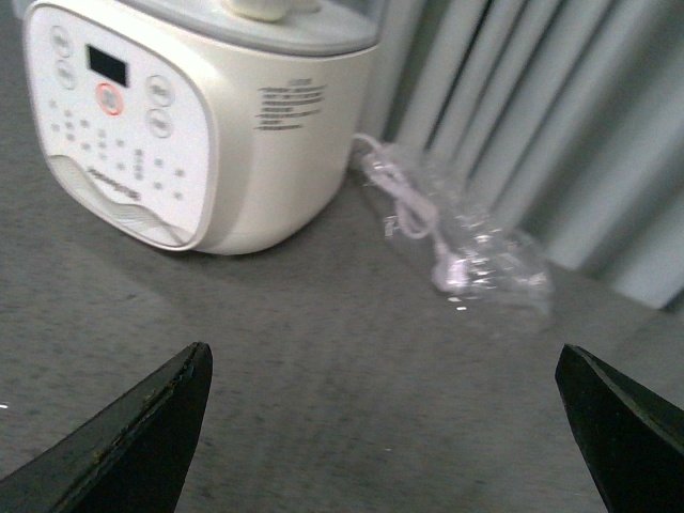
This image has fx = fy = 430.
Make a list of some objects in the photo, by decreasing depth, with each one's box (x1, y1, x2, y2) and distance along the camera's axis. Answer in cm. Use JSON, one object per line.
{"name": "power cord in plastic bag", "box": [351, 134, 553, 313], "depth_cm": 43.2}
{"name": "white curtain", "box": [371, 0, 684, 308], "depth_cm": 40.3}
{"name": "white rice cooker", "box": [25, 0, 384, 254], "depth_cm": 23.2}

